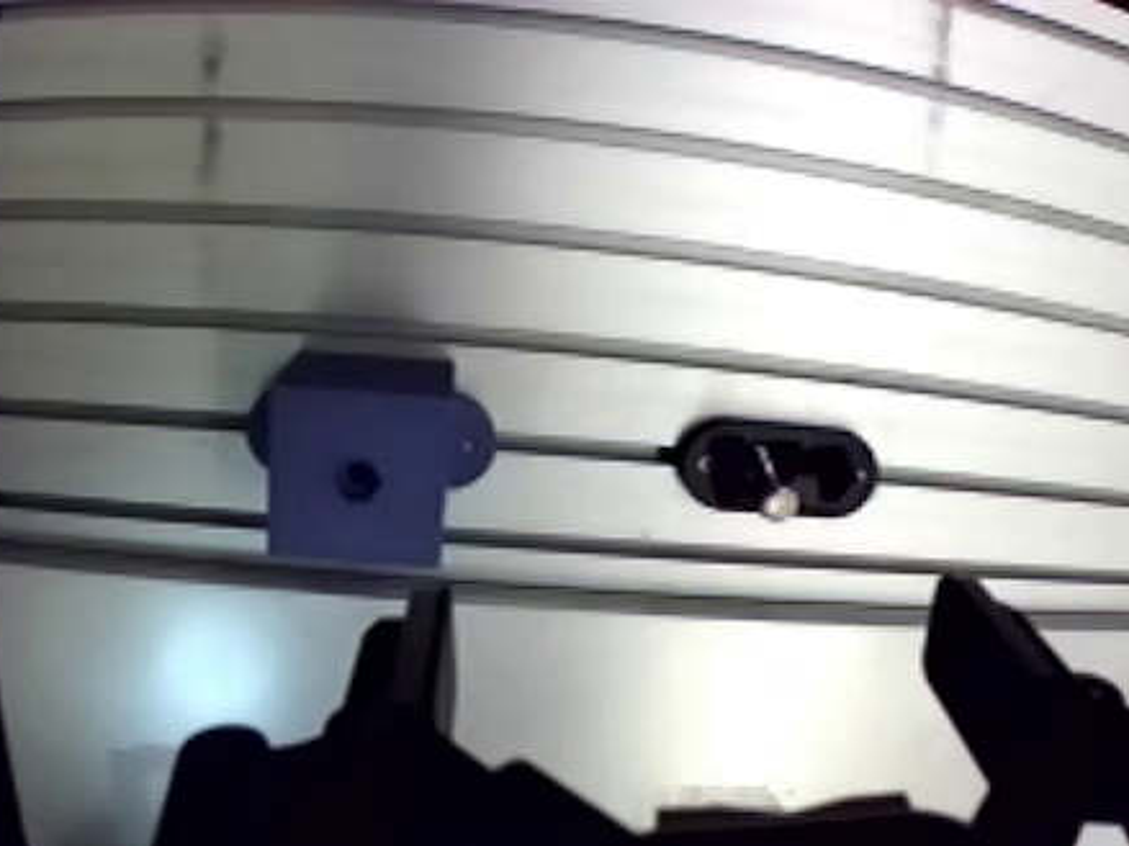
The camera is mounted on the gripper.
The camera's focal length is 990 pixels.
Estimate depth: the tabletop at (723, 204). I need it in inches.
Roughly 17.4 in from the viewpoint.
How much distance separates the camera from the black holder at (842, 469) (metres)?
I'd say 0.458 m.
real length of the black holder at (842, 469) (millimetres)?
Probably 111 mm.
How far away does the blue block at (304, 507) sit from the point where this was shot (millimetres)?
It's about 406 mm away.
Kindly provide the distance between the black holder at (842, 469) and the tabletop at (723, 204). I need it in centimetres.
Roughly 13.8 cm in a straight line.
